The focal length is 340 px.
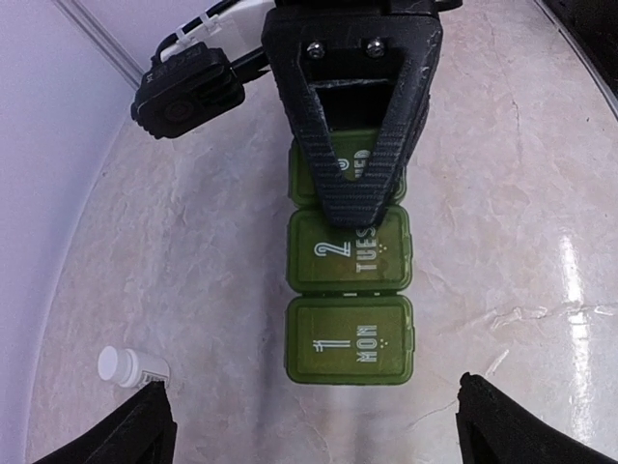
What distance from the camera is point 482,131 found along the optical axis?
25.3 cm

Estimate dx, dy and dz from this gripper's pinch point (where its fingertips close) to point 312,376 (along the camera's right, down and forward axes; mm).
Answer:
(-1, -5, 8)

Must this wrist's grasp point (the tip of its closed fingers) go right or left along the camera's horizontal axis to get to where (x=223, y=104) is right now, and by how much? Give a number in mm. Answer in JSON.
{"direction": "left", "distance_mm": 45}

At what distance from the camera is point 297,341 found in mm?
106

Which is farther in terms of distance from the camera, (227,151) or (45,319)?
(45,319)

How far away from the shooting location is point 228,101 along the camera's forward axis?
159 millimetres

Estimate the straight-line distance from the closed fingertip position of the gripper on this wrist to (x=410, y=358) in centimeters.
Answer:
3.2

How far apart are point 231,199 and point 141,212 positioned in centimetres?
14.7

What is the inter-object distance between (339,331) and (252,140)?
0.301 meters

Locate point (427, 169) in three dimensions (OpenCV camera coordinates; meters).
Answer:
(0.093, -0.050, 0.259)

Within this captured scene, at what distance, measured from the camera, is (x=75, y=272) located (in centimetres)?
40.6

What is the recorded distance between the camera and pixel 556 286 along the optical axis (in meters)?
0.178

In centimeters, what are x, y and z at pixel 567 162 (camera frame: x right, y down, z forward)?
(19.9, -5.4, 20.9)

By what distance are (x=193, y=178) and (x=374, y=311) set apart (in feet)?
1.074

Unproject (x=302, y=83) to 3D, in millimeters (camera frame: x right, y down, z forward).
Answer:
(-3, -51, 110)

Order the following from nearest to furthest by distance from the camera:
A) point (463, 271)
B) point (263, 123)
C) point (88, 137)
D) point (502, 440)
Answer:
point (502, 440)
point (463, 271)
point (263, 123)
point (88, 137)

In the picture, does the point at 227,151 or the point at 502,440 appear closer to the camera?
the point at 502,440

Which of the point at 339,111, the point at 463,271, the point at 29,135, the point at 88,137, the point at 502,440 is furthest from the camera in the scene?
the point at 88,137

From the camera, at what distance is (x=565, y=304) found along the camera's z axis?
171mm

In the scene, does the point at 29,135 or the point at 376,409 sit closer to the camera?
the point at 376,409

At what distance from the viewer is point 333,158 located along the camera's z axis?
0.352 ft

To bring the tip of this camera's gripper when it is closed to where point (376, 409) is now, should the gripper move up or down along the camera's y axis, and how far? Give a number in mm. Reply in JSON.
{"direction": "down", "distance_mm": 60}

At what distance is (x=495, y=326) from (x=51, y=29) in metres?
0.774

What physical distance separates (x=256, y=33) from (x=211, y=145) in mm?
268

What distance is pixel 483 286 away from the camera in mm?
201

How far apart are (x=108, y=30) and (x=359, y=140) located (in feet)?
2.303

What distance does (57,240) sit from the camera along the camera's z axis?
46.1cm
